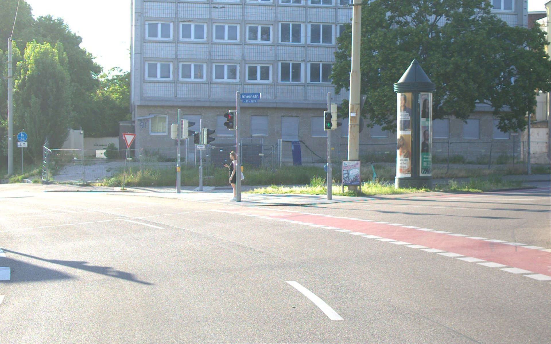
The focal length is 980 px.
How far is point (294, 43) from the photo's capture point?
68137 mm

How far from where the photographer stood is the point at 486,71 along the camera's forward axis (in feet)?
165

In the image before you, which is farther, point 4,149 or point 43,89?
point 4,149

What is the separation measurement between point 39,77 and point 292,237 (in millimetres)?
53480

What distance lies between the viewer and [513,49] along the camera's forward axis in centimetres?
5405

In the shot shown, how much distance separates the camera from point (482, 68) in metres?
50.2

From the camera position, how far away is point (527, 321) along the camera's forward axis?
8937 mm

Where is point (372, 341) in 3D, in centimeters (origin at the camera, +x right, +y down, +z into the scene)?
(81, 141, 802)

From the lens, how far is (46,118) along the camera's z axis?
66.2m

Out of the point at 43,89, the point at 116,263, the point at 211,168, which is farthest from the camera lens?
the point at 43,89

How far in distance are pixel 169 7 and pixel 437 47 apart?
2202cm

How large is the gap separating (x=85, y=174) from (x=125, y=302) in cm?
4902

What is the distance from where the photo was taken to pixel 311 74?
6866 cm

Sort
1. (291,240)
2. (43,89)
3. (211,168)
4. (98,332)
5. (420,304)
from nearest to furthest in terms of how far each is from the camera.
(98,332) < (420,304) < (291,240) < (211,168) < (43,89)

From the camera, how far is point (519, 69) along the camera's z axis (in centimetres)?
5748

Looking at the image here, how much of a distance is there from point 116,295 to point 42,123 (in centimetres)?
5680

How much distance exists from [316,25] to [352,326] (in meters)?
60.8

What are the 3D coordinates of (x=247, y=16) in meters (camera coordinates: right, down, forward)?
(-1.81, -10.42, 67.67)

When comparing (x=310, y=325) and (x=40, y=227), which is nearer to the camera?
(x=310, y=325)

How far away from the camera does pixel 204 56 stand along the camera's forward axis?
6737cm

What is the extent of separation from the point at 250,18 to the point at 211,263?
54.9m

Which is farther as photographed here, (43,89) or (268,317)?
(43,89)

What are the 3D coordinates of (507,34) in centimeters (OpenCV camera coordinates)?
(1390, -794, 5857)
